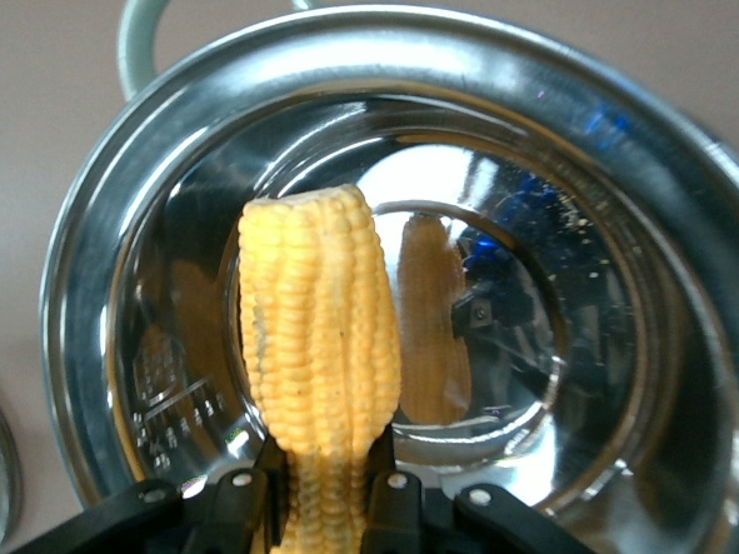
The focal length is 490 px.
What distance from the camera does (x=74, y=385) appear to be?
18.3cm

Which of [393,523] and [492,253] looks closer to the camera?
[393,523]

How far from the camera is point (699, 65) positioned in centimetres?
21.1

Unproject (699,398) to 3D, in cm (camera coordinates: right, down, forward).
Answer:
(11.1, 4.1, 16.2)

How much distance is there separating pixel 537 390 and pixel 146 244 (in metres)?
0.18

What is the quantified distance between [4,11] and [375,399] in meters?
0.39

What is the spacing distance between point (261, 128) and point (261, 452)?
105 mm

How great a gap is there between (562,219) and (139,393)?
193 millimetres

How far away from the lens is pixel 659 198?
11.9 cm

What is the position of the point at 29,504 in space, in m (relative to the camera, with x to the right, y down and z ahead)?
(-0.304, 0.203, 0.430)

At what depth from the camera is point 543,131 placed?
0.402 ft

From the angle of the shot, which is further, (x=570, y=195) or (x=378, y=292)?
(x=570, y=195)

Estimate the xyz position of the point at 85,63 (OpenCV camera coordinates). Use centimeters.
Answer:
(-19.1, -14.4, 31.9)

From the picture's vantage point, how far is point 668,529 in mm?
165

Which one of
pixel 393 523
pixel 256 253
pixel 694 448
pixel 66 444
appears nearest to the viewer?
pixel 393 523

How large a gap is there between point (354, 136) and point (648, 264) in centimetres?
12.1

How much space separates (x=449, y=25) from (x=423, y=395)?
17.9 cm

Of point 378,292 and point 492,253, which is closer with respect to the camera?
point 378,292

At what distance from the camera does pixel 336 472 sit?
129 mm

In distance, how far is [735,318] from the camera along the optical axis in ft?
0.40

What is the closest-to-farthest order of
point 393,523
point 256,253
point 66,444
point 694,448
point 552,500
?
point 393,523, point 256,253, point 694,448, point 66,444, point 552,500

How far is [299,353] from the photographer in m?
0.12

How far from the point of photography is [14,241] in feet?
1.22
